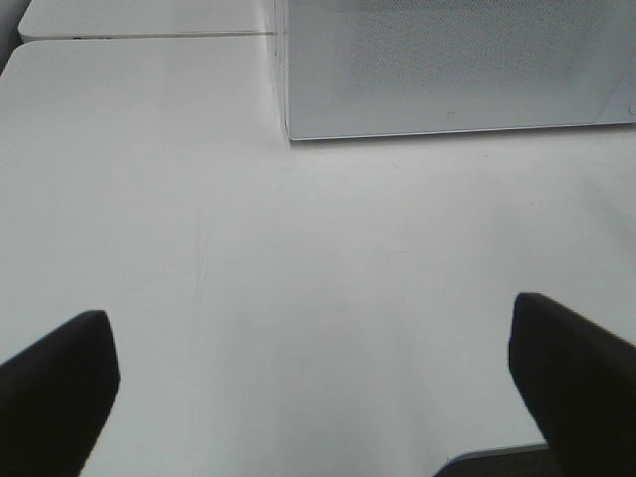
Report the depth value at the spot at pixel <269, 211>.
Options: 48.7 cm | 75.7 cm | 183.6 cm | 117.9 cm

48.7 cm

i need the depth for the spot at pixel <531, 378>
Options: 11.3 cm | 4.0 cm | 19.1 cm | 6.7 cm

11.3 cm

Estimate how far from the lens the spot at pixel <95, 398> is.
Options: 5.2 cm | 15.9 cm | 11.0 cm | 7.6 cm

11.0 cm

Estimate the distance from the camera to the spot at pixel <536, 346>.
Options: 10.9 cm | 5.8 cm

10.9 cm

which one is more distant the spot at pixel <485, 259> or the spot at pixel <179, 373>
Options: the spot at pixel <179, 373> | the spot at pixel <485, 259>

the spot at pixel <485, 259>

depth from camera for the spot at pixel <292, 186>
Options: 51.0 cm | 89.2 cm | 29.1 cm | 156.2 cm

51.0 cm

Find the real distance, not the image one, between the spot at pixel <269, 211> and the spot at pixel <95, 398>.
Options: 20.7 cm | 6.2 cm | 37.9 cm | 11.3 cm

37.9 cm

